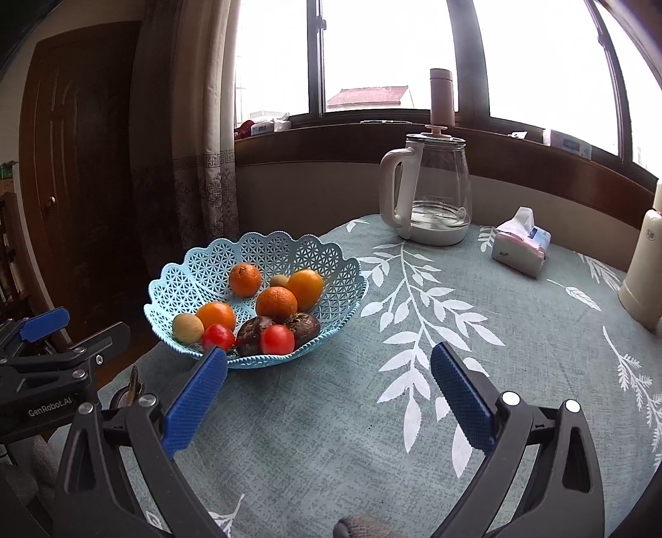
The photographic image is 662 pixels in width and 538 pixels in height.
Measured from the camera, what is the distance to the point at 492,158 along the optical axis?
1.552 ft

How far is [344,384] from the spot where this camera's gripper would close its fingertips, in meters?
0.09

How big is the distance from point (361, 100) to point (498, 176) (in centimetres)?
53.2

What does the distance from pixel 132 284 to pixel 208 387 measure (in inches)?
71.77

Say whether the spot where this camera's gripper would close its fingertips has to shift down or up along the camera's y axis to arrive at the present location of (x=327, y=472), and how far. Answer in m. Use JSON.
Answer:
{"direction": "down", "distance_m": 0.093}

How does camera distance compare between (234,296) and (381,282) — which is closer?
(234,296)

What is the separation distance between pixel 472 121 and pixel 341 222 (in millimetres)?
522

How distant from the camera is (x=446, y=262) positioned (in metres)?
0.36

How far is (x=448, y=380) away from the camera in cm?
9.3

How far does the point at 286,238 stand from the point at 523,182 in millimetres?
563

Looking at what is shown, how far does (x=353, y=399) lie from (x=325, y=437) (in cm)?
4.1

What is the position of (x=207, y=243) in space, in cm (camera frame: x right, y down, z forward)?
(-53.9, -13.3, 102.9)

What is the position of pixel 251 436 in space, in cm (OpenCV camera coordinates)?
(-5.6, 11.7, 15.0)

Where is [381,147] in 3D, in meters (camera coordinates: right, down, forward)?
(0.140, -0.336, 0.616)

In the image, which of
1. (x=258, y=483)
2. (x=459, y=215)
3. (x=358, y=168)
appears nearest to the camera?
(x=258, y=483)

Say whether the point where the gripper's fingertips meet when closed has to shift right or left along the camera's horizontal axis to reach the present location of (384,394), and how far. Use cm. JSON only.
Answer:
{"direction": "right", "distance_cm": 4.3}

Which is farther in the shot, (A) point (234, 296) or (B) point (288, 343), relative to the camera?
(A) point (234, 296)

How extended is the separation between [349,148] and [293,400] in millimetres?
670

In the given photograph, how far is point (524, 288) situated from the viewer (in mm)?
284

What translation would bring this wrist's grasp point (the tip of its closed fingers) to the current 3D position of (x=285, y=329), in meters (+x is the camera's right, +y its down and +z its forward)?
(-0.035, 0.007, 0.062)

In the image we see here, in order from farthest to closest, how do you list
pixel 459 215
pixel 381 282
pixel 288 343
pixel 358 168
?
pixel 358 168 > pixel 459 215 > pixel 381 282 > pixel 288 343

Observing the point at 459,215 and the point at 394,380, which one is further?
the point at 459,215

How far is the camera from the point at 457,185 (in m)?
0.39

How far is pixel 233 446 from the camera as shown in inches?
5.53

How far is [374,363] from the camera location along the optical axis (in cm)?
21.4

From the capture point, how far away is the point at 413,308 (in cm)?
27.5

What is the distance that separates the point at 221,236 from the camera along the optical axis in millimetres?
916
